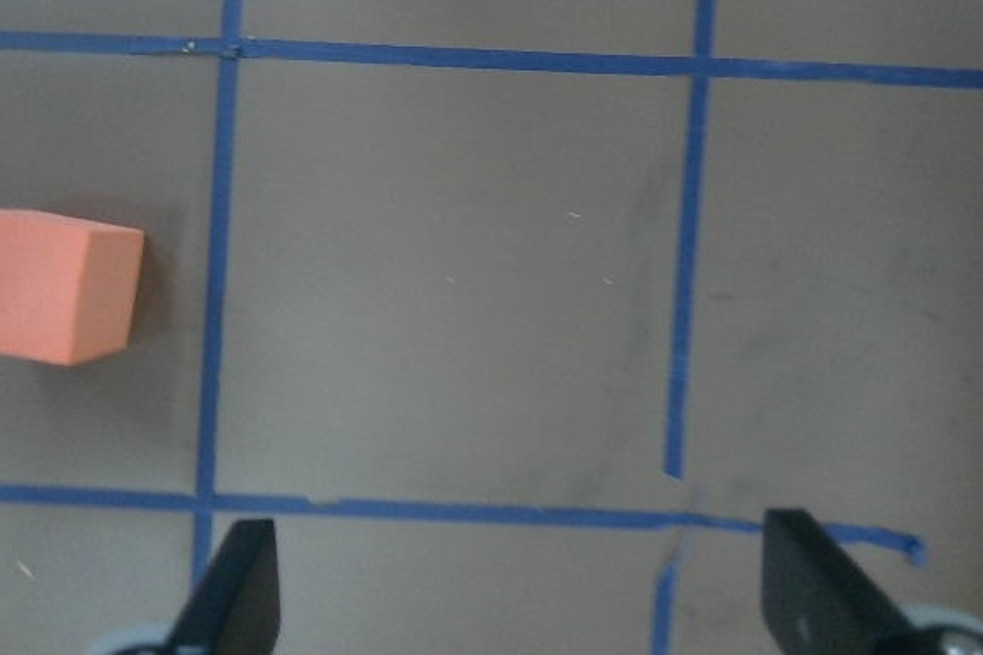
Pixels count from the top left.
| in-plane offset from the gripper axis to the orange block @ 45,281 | Left: 7.7 inches; up: 0.9 inches |
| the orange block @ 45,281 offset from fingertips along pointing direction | 7.6 inches |
